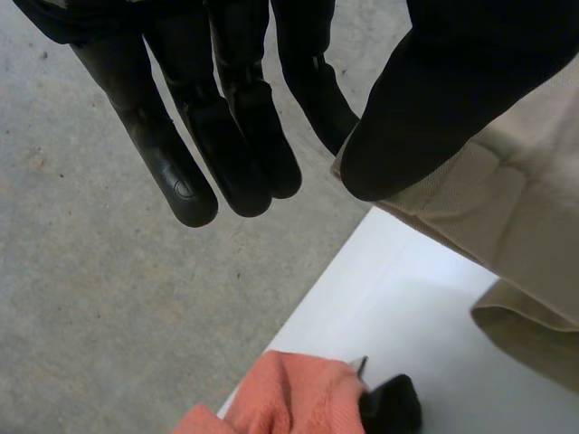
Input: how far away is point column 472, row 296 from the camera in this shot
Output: about 24.2 cm
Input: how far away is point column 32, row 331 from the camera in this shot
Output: about 47.2 cm
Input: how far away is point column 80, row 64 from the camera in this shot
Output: about 47.8 cm
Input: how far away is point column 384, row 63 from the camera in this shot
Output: about 56.6 cm
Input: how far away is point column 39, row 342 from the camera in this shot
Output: about 47.4 cm
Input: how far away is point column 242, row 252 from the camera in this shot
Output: about 52.5 cm
